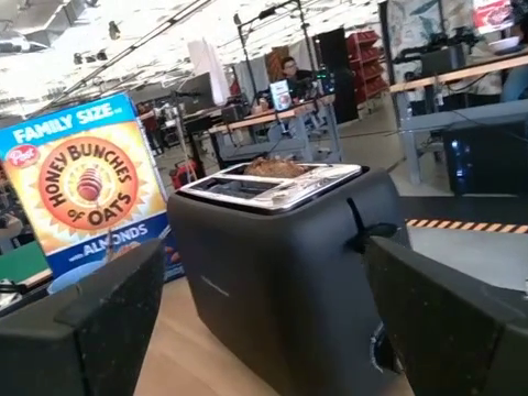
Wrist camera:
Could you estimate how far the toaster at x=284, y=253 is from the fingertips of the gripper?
about 139 millimeters
